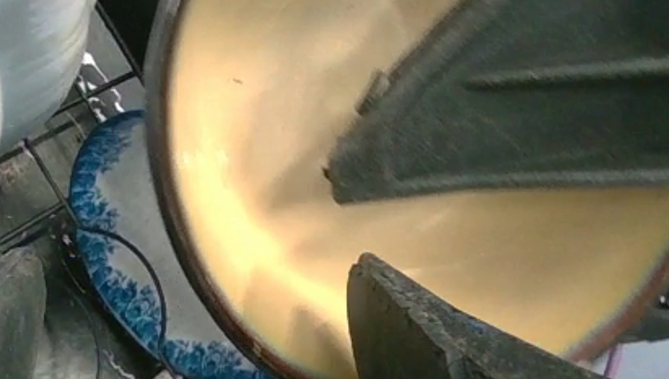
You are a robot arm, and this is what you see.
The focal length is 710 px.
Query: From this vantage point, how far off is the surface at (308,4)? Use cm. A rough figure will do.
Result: ~15 centimetres.
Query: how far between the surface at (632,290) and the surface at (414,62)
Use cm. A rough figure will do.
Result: ~7 centimetres.
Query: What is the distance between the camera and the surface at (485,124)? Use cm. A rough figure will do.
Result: ~15 centimetres.
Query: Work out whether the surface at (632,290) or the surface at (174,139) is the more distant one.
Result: The surface at (632,290).
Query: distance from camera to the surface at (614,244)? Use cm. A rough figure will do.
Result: ~16 centimetres.
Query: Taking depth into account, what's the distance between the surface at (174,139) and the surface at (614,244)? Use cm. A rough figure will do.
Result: ~10 centimetres.
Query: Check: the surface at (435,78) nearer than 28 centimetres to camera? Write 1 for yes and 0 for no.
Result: 1
